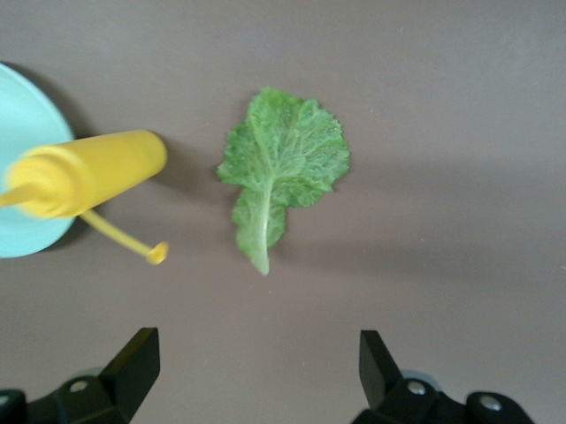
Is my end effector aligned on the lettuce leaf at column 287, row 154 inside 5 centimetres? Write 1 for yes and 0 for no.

0

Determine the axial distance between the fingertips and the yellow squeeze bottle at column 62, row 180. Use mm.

46 millimetres

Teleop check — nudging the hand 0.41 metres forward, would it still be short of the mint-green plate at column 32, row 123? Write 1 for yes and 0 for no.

0

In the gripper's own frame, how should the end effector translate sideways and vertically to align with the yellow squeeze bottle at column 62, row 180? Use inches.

4.7 inches left, then 2.9 inches up

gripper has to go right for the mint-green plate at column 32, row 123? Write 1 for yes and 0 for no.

0

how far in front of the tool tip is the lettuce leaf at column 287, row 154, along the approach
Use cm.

17.2 centimetres

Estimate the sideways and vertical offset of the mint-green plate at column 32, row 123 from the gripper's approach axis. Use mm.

234 millimetres left, then 128 millimetres up

